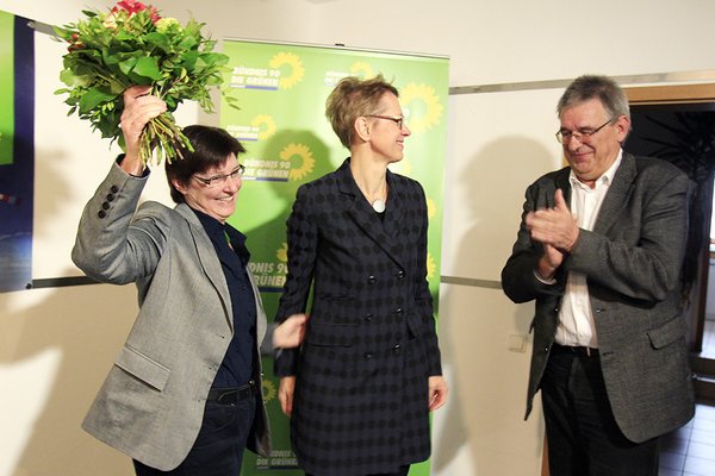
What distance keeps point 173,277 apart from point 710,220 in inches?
225

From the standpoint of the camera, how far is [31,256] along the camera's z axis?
2018mm

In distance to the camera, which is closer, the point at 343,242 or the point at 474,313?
the point at 343,242

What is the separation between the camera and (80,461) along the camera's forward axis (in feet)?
7.46

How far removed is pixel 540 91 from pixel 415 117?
662mm

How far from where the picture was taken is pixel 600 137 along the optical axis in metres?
1.73

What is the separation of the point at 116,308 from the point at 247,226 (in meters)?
0.68

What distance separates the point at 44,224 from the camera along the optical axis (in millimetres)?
2062

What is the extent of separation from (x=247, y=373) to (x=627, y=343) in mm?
1127

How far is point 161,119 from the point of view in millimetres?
1257

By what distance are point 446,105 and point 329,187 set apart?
44.3 inches

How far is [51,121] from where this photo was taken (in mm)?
2059

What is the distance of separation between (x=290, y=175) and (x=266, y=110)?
1.06ft

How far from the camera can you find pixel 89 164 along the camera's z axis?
7.34 ft

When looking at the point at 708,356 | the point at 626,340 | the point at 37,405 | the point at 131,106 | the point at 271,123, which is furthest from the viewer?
the point at 708,356

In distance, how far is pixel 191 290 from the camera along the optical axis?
145 cm

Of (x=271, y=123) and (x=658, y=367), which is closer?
(x=658, y=367)

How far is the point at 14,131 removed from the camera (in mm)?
1905

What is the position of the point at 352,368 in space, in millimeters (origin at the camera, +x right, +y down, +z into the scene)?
(-17, 412, 1743)

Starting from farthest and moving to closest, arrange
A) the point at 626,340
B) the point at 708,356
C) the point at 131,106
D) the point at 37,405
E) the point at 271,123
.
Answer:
the point at 708,356 → the point at 271,123 → the point at 37,405 → the point at 626,340 → the point at 131,106

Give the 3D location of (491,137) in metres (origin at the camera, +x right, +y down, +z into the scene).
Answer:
(0.71, -0.53, 2.93)

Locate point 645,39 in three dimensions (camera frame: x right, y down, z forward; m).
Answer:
(1.32, -0.91, 2.53)

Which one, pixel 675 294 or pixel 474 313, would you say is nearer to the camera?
pixel 675 294
